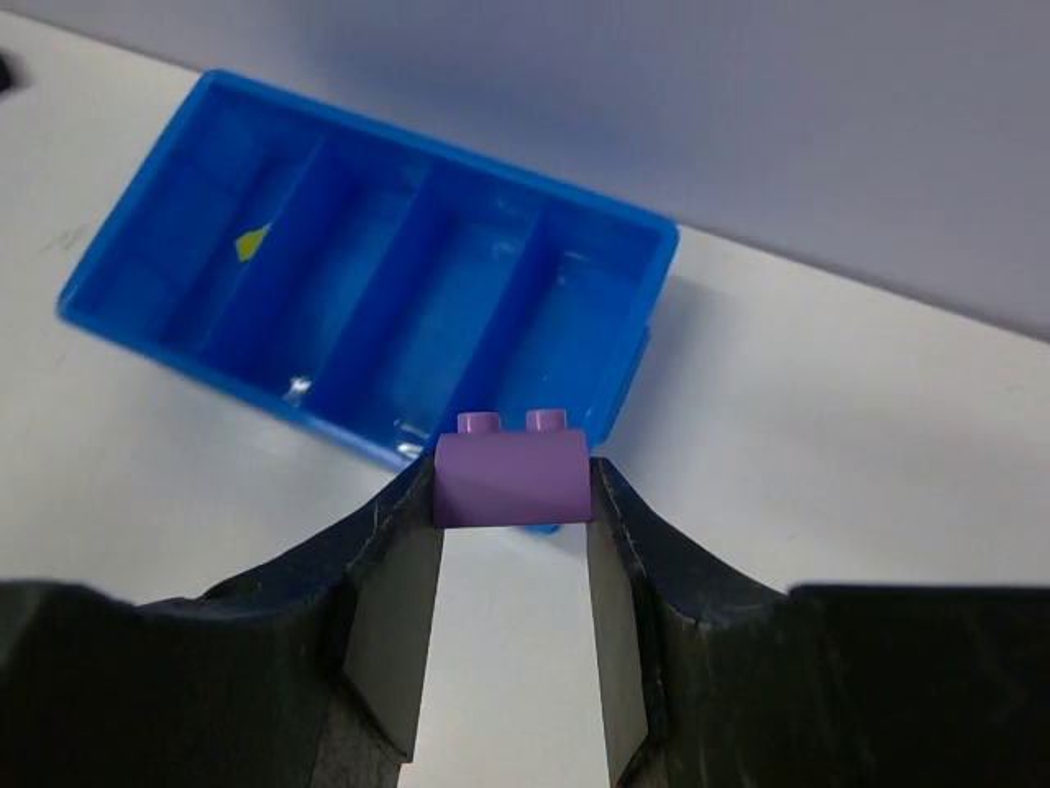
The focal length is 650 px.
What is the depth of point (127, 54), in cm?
56.1
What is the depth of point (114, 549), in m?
0.443
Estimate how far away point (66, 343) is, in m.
0.489
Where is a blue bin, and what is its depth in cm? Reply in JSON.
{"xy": [369, 279], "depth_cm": 41.6}
